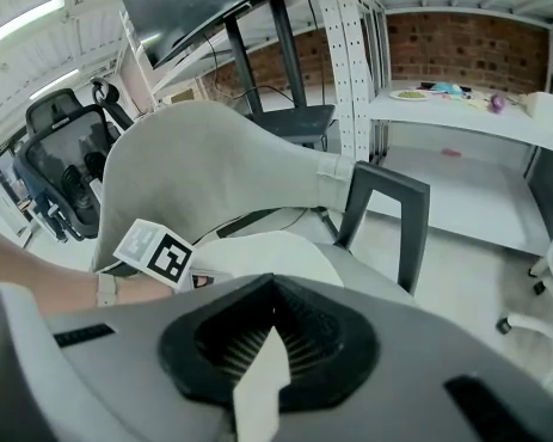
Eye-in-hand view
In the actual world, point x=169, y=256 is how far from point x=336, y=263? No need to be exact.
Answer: Approximately 285 millimeters
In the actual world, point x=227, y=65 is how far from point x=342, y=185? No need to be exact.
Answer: Approximately 1862 millimeters
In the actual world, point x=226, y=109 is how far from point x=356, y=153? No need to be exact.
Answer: Approximately 529 millimeters
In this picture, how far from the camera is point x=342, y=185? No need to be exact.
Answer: Approximately 271 millimeters
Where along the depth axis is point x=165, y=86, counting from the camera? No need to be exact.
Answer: Approximately 1244 millimeters
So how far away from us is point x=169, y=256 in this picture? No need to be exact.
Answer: Approximately 217 millimeters
